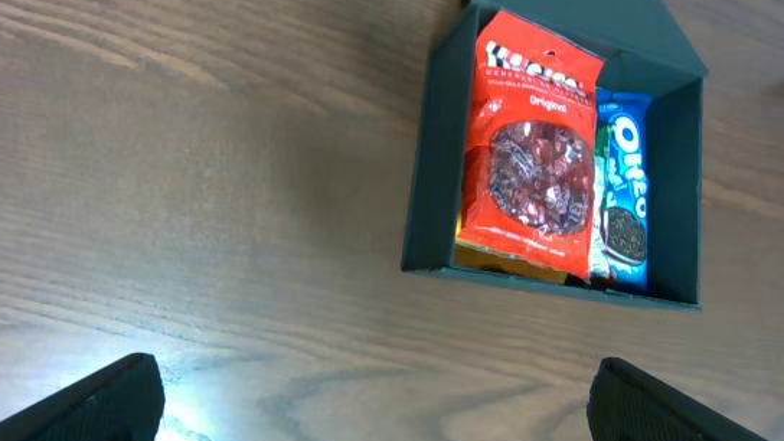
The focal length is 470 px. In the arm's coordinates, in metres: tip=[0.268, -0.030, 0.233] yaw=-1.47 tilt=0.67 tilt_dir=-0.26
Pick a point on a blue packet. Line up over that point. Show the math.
Blue packet: at (620, 105)
Spot straight below the gripper: (274, 318)
Offset right in the image ≈ 0.274 m
Offset up in the image ≈ 0.175 m
Image right, in the arm's axes = (cos(yaw), sin(yaw)) = (cos(-1.47), sin(-1.47)) = (0.101, -0.995)
Image up, in the arm's axes = (-sin(yaw), cos(yaw)) = (0.995, 0.101)
Move = offset right × image right + offset up × image up = 0.274 × (0.101, -0.995) + 0.175 × (0.995, 0.101) = (0.202, -0.255) m
Goal = tip + move = (0.268, -0.030) + (0.202, -0.255) = (0.470, -0.285) m
Distance to move = √(0.202² + (-0.255)²) = 0.325 m
Lined up to begin with (within 0.02 m)? 0.325 ≥ 0.02, so no
